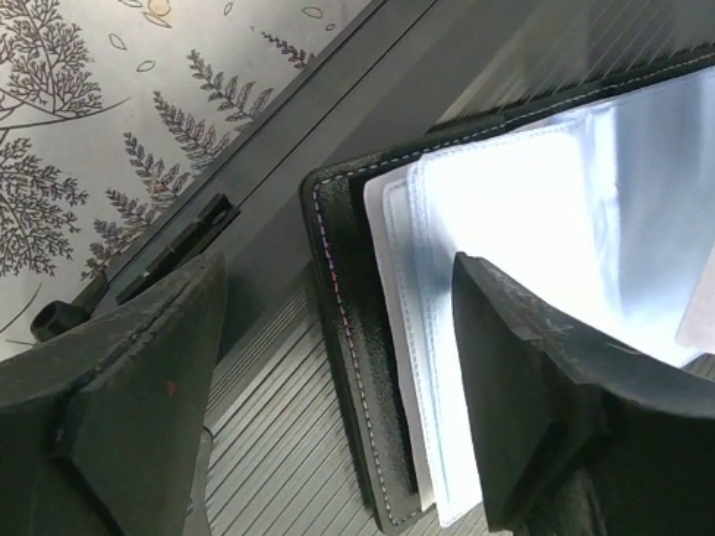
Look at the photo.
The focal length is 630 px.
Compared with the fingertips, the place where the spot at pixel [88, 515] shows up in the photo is lower.
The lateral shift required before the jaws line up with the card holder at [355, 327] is 0.3 centimetres right.
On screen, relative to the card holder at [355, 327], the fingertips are higher.
